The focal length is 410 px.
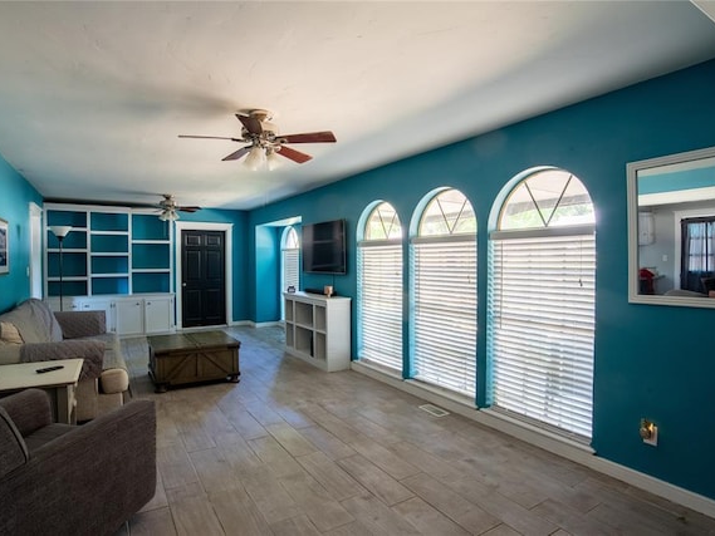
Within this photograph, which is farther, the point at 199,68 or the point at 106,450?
the point at 199,68

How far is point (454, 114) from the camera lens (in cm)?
311

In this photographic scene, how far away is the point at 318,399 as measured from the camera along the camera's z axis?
417cm

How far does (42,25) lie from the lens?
1.87 meters

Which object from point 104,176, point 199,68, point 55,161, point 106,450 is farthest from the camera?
point 104,176

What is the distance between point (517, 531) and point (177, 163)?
451 centimetres

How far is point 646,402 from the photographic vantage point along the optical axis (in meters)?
2.60

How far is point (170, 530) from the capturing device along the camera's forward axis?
6.98 ft

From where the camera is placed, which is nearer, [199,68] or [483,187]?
[199,68]

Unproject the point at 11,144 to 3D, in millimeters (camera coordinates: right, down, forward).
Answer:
(-3207, -1144, 3704)

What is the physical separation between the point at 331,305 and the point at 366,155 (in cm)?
198

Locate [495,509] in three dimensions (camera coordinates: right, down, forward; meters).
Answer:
(0.79, 1.38, 2.36)

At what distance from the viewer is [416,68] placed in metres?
2.36

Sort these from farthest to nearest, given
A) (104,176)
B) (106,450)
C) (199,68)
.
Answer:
(104,176), (199,68), (106,450)

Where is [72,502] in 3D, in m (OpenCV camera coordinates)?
(-1.20, 0.99, 1.69)

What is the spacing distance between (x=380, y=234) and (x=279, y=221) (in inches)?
121

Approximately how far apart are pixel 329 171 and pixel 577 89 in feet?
9.72

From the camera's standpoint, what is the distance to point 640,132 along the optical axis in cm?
261

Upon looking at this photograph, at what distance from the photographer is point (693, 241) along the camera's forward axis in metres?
2.41

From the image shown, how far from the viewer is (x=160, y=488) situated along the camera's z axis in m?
2.50

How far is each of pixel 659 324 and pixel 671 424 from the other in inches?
23.5

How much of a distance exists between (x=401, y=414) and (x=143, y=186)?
4855 mm

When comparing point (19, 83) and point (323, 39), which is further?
point (19, 83)
